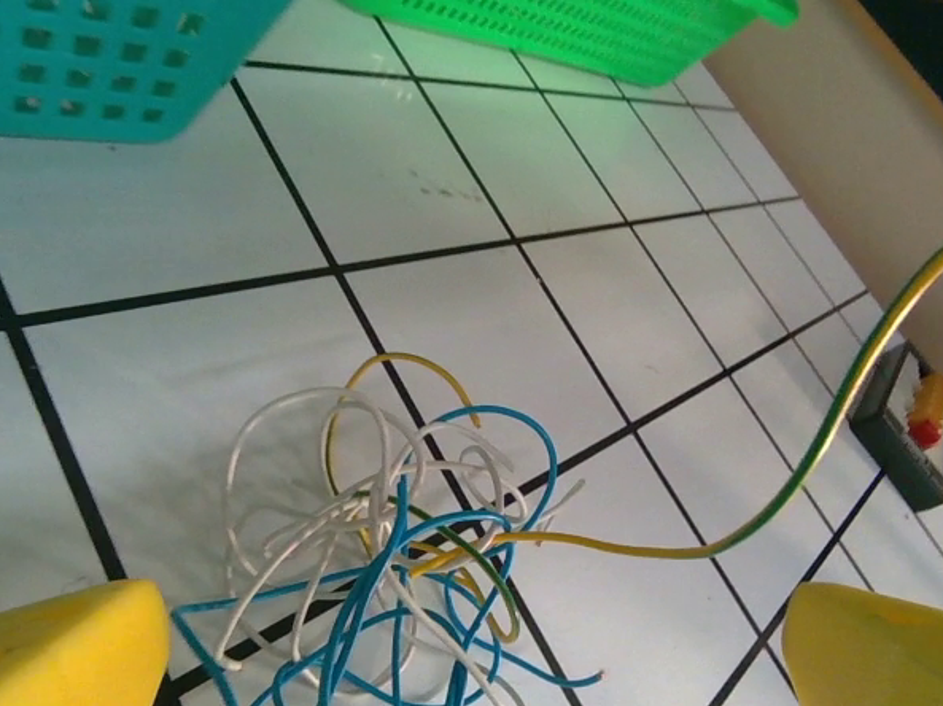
With the green basket @ (635, 40) as the reference, the teal basket @ (83, 70) lies to the left in the picture.
depth from camera, the teal basket @ (83, 70) vs the green basket @ (635, 40): closer
Gripper direction (vertical, image) to get away from the teal basket @ (83, 70): down.
